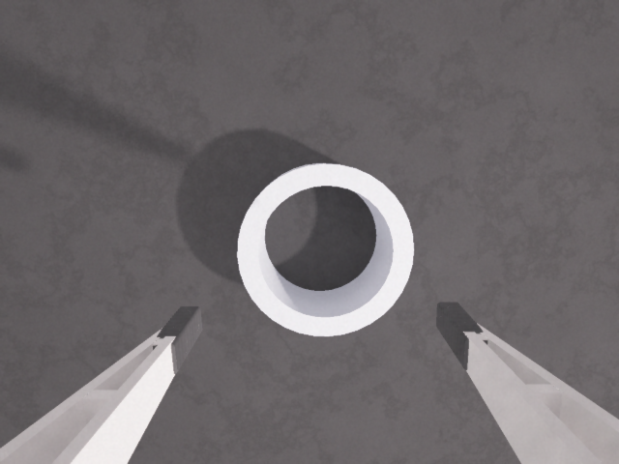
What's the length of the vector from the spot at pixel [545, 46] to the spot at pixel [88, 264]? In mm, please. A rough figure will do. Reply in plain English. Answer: The spot at pixel [88, 264] lies at a distance from the spot at pixel [545, 46] of about 330 mm.
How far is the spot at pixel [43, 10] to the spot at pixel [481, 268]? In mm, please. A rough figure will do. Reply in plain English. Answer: A string stretched from the spot at pixel [43, 10] to the spot at pixel [481, 268] would measure 324 mm.
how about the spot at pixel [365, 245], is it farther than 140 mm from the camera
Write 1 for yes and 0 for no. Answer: 1
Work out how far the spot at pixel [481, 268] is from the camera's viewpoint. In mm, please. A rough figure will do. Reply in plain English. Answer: The distance between the camera and the spot at pixel [481, 268] comes out to 281 mm.
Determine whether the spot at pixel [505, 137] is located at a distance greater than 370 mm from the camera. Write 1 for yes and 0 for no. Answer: 0
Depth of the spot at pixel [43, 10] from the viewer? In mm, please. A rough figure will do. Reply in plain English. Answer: The distance from the camera to the spot at pixel [43, 10] is 243 mm.
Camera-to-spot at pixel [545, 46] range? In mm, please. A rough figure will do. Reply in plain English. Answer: The distance between the lens and the spot at pixel [545, 46] is 257 mm.
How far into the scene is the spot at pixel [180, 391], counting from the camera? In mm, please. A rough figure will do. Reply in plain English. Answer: From the look of it, the spot at pixel [180, 391] is 289 mm from the camera.
